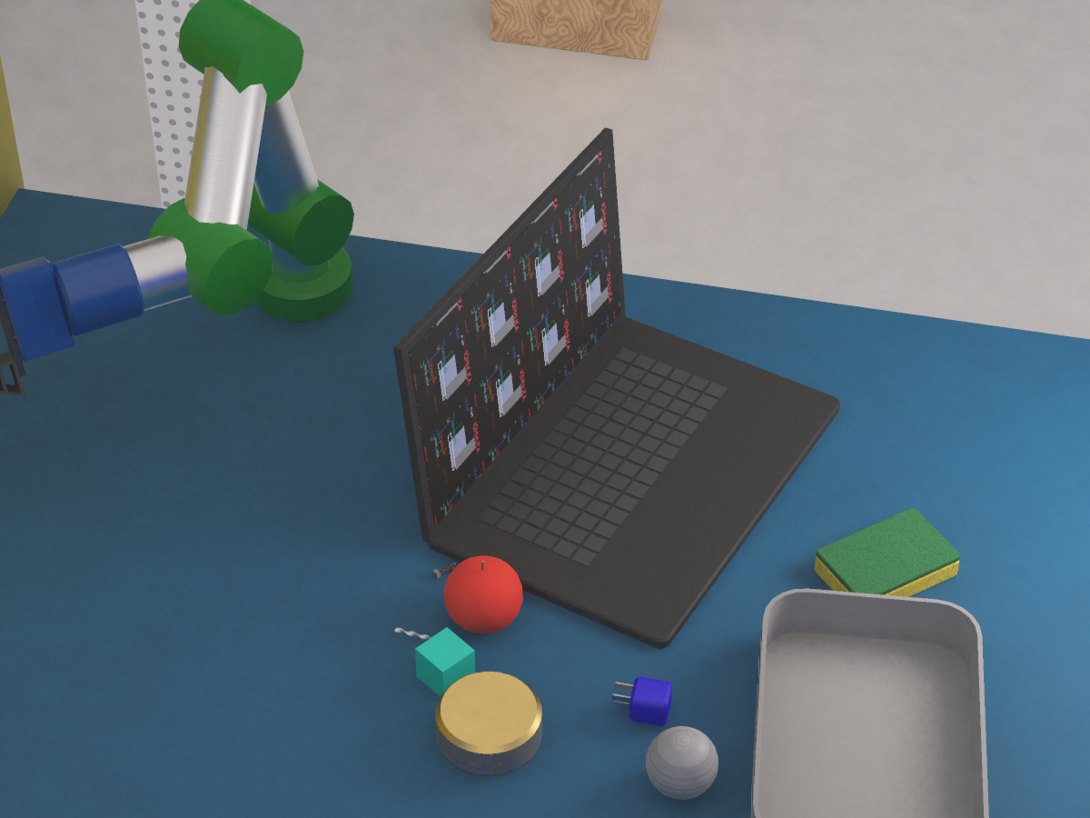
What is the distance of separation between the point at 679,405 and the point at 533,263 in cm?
21.1

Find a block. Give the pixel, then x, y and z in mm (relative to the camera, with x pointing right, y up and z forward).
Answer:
(443,660), at (-82, -204, 1897)

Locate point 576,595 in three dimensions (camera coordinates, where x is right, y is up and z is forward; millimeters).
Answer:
(27, -158, 1980)

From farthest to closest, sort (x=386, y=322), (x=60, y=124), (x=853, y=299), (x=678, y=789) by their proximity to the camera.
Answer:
1. (x=60, y=124)
2. (x=853, y=299)
3. (x=386, y=322)
4. (x=678, y=789)

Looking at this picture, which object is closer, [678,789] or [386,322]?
[678,789]

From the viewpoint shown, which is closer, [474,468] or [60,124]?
[474,468]

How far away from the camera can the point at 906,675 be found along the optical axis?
6.329ft

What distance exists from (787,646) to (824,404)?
294mm

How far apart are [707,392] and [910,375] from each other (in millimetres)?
199

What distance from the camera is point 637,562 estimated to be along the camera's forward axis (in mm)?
2009

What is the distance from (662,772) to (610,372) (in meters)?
0.495

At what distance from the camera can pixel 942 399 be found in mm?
2180

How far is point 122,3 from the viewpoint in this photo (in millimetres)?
3827

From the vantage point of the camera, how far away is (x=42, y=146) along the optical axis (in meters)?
3.539

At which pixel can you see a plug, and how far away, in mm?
(647, 700), 1875 mm

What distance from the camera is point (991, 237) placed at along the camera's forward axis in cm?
339.5

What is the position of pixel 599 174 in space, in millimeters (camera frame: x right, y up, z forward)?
(49, 211, 2111)

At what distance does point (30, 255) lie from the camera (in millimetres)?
2325

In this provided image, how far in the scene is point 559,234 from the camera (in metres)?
2.076
